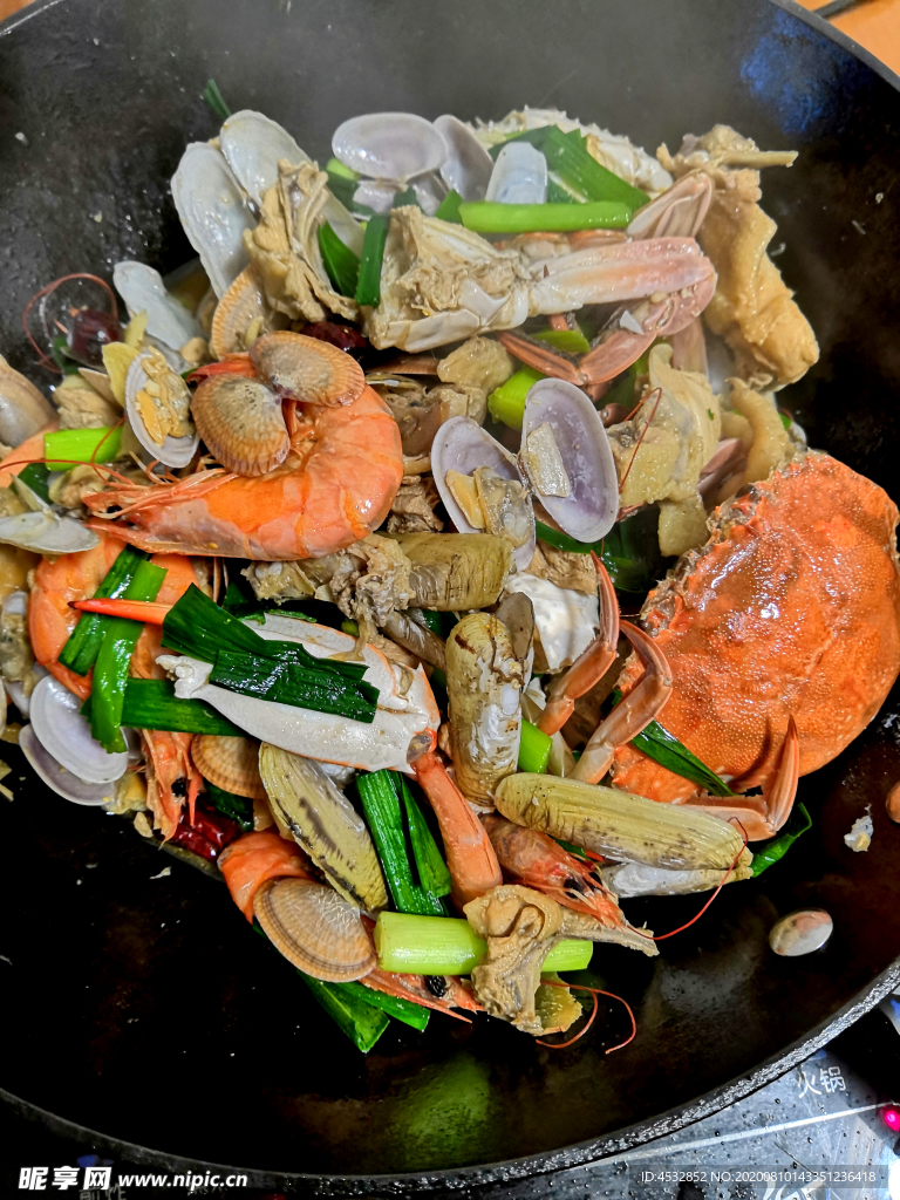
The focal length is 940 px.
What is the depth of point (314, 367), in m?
0.280
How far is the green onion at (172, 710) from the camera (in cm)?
26.4
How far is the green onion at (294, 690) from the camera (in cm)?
25.5
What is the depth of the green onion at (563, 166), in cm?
30.7
